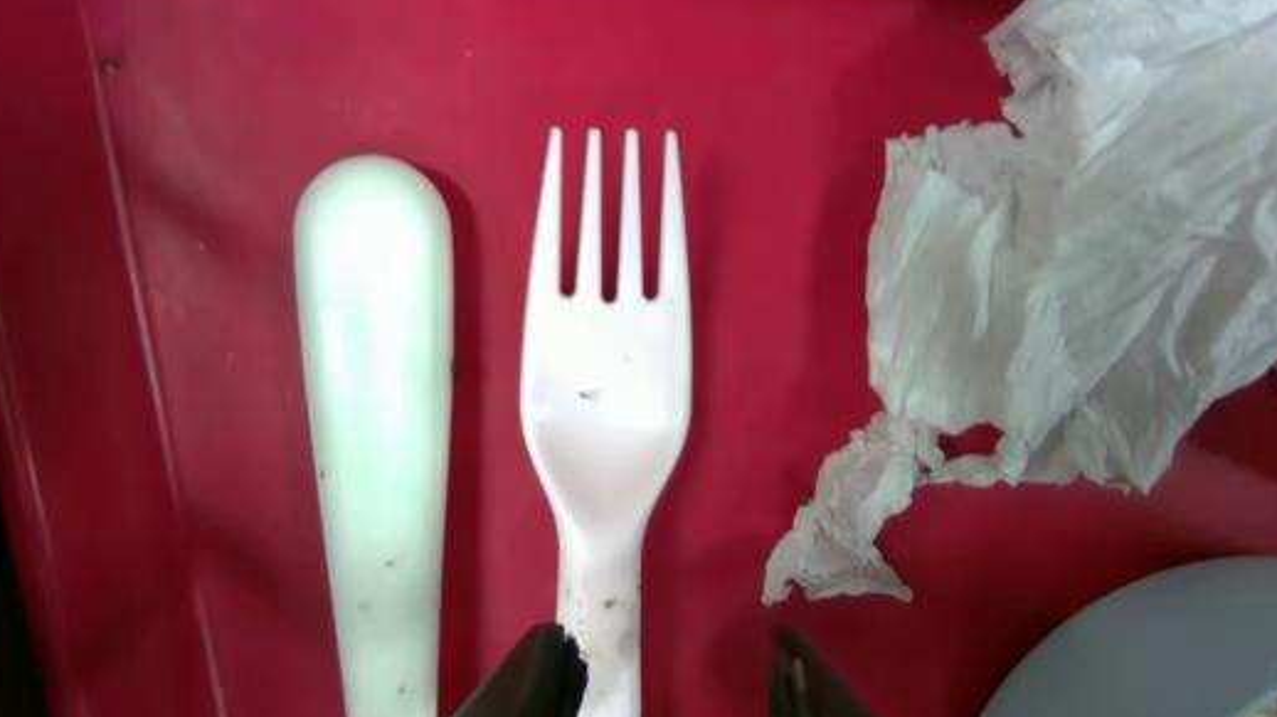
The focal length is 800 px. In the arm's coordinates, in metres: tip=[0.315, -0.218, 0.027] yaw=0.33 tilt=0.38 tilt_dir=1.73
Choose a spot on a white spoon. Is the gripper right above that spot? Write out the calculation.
White spoon: pixel (373, 255)
Spot straight below the gripper: (653, 579)
Error right in the image: about -0.039 m
Error up in the image: about 0.049 m
Image right, in the arm's axes = (cos(yaw), sin(yaw)) = (cos(0.33), sin(0.33)) = (0.946, 0.324)
Image up, in the arm's axes = (-sin(yaw), cos(yaw)) = (-0.324, 0.946)
Move = error right * image right + error up * image up = -0.039 * (0.946, 0.324) + 0.049 * (-0.324, 0.946) = (-0.053, 0.034) m
New position = tip + move = (0.315, -0.218) + (-0.053, 0.034) = (0.262, -0.184) m
Distance to move = sqrt((-0.053)^2 + 0.034^2) = 0.063 m
Lined up (within 0.02 m)? 0.063 >= 0.02, so no
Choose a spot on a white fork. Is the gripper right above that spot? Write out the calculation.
White fork: pixel (605, 360)
Spot straight below the gripper: (653, 579)
Error right in the image: about -0.008 m
Error up in the image: about 0.035 m
Image right, in the arm's axes = (cos(yaw), sin(yaw)) = (cos(0.33), sin(0.33)) = (0.946, 0.324)
Image up, in the arm's axes = (-sin(yaw), cos(yaw)) = (-0.324, 0.946)
Move = error right * image right + error up * image up = -0.008 * (0.946, 0.324) + 0.035 * (-0.324, 0.946) = (-0.019, 0.031) m
New position = tip + move = (0.315, -0.218) + (-0.019, 0.031) = (0.296, -0.187) m
Distance to move = sqrt((-0.019)^2 + 0.031^2) = 0.036 m
Lined up (within 0.02 m)? 0.036 >= 0.02, so no
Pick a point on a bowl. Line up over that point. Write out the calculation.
Bowl: pixel (1184, 651)
Spot straight below the gripper: (653, 579)
Error right in the image: about 0.065 m
Error up in the image: about 0.000 m
Image right, in the arm's axes = (cos(yaw), sin(yaw)) = (cos(0.33), sin(0.33)) = (0.946, 0.324)
Image up, in the arm's axes = (-sin(yaw), cos(yaw)) = (-0.324, 0.946)
Move = error right * image right + error up * image up = 0.065 * (0.946, 0.324) + 0.000 * (-0.324, 0.946) = (0.061, 0.021) m
New position = tip + move = (0.315, -0.218) + (0.061, 0.021) = (0.376, -0.197) m
Distance to move = sqrt(0.061^2 + 0.021^2) = 0.065 m
Lined up already (within 0.02 m)? 0.065 >= 0.02, so no
